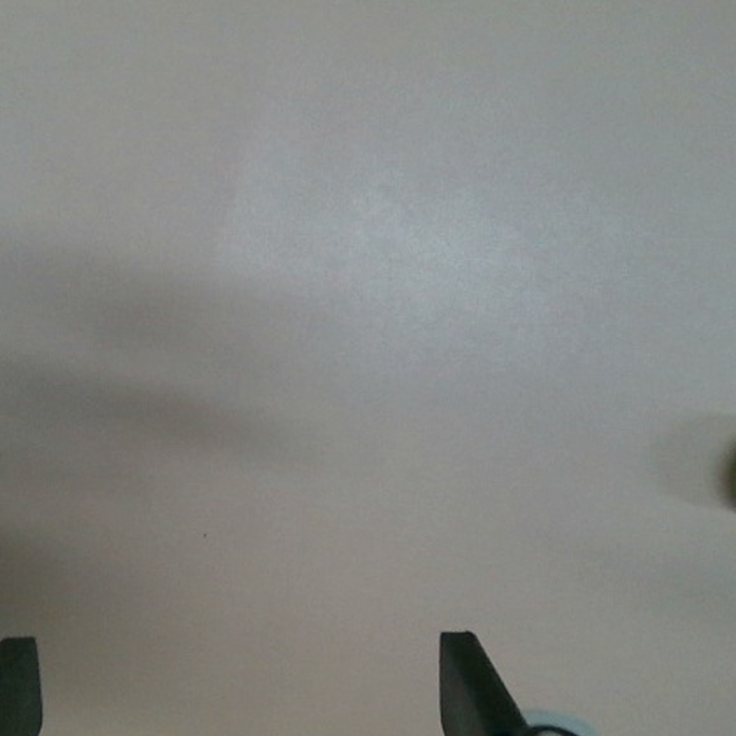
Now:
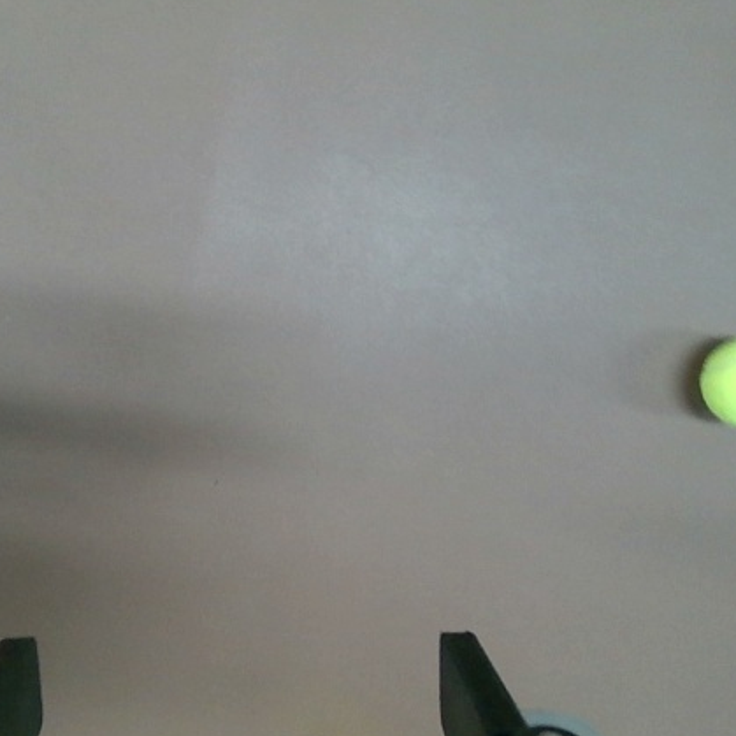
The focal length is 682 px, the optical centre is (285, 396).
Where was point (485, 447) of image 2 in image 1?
[503, 522]
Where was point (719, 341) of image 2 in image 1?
out of view
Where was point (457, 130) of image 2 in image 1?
[506, 175]
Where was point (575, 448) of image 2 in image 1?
[601, 532]
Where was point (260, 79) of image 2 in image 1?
[294, 100]
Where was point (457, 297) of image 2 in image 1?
[488, 358]
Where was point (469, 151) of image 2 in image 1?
[517, 200]
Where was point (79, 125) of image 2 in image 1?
[89, 132]
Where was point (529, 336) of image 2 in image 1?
[563, 407]
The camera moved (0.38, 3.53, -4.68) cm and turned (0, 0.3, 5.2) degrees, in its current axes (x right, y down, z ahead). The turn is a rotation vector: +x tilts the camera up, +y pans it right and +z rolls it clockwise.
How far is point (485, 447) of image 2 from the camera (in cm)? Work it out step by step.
Same point in image 1: (503, 522)
Lens distortion: small
Corrected for the turn = (503, 522) rotated by (0, -0.3, -5.2) degrees = (510, 502)
Parallax in y = 502 − 447 = 55 px
Pixels from centre = 502 − 396 = 106 px
Depth = (focal length × move down − pixels from centre × move ahead) / parallax = (682 × 3.53 − 106 × (-4.68)) / 55 = (2407.46 − (-496.08)) / 55 = 2903.54 / 55 = 52.8 cm
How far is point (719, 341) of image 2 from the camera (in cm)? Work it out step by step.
Same point in image 1: out of view, so can't triangulate
Estimated depth ≈ 50.8 cm
